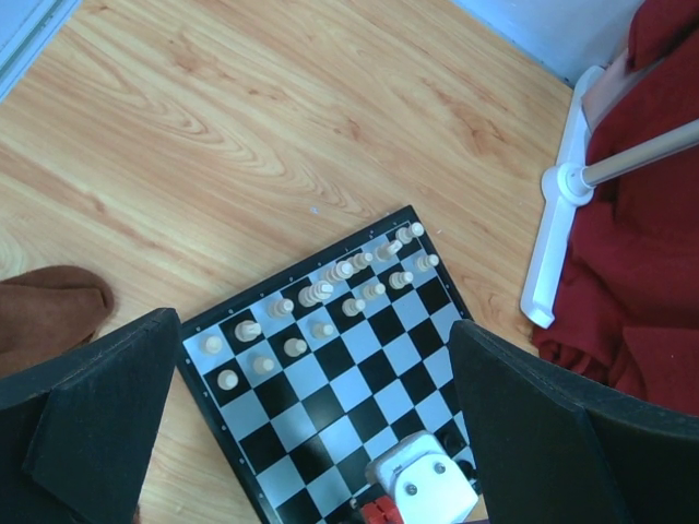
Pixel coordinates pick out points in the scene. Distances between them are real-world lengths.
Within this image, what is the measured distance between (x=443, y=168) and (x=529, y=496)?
1.588ft

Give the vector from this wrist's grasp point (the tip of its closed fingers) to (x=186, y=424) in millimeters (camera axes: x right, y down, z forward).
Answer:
(-126, 117, 238)

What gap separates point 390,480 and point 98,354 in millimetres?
189

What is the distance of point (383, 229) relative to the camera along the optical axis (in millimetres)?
481

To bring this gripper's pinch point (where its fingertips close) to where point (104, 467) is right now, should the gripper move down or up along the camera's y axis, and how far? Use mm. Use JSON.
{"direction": "down", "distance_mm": 24}

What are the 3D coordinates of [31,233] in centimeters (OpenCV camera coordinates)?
(-26.3, -2.4, 36.8)

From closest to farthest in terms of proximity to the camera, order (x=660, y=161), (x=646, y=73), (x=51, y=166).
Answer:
(x=51, y=166) → (x=660, y=161) → (x=646, y=73)

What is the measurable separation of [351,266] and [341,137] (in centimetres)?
17.0

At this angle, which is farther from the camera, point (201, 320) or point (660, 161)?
point (660, 161)

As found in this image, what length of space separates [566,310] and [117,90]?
1.678ft

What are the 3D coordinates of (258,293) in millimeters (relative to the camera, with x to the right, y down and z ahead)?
(-83, 28, 419)

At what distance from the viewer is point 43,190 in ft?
1.24

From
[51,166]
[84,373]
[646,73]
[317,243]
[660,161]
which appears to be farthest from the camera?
[646,73]

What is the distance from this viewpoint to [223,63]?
466 millimetres

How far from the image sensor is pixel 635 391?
462 millimetres

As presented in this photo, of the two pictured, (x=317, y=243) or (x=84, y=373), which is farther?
(x=317, y=243)

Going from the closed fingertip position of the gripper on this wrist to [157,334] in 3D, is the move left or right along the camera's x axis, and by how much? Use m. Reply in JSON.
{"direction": "left", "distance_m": 0.041}

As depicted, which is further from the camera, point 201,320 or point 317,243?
point 317,243

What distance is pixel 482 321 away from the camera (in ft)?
1.73

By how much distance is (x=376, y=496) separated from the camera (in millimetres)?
254

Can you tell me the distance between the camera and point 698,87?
49.0 cm

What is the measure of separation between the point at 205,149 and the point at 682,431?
1.437ft

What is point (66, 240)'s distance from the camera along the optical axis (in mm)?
377

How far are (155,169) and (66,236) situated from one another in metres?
0.10

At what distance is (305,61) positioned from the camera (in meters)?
0.50

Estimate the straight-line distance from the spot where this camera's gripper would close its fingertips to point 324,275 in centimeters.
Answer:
28.3

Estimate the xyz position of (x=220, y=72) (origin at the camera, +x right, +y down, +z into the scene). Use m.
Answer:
(-0.130, -0.189, 0.462)
